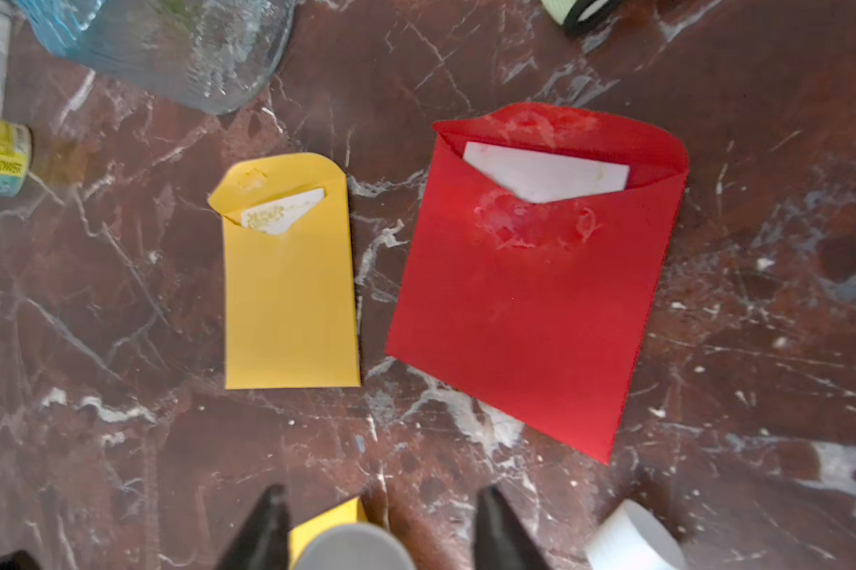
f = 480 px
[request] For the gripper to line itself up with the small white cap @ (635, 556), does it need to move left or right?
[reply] Right.
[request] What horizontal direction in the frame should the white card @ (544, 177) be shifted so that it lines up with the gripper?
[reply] Left.
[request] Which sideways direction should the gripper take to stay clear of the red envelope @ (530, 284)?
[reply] Left.
